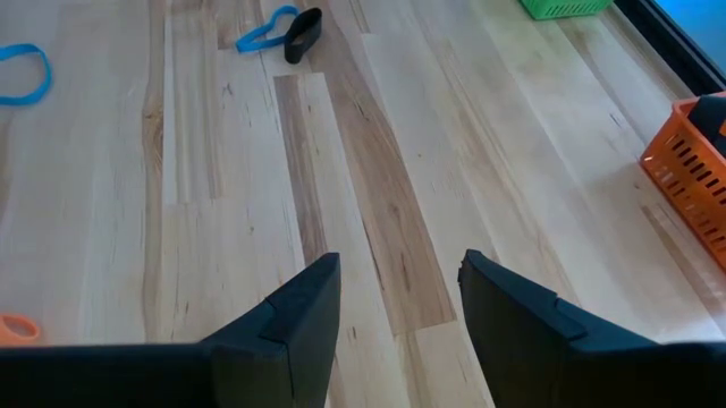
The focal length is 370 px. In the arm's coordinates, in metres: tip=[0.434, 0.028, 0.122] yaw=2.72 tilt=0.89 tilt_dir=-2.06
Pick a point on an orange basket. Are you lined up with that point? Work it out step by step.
Orange basket: at (682, 162)
Going straight down, the gripper lands at: (369, 343)
Gap right in the picture ~ 0.235 m
Gap up in the picture ~ 0.127 m
Picture right, in the arm's axes = (cos(yaw), sin(yaw)) = (cos(2.72), sin(2.72)) = (-0.912, 0.409)
Picture up, in the arm's axes = (-sin(yaw), cos(yaw)) = (-0.409, -0.912)
Move = gap right * picture right + gap up * picture up = 0.235 * (-0.912, 0.409) + 0.127 * (-0.409, -0.912) = (-0.266, -0.020) m
New position = tip + move = (0.434, 0.028) + (-0.266, -0.020) = (0.168, 0.008) m
Distance to move = sqrt((-0.266)**2 + (-0.020)**2) = 0.267 m
Lined up (within 0.02 m)? 0.267 >= 0.02, so no
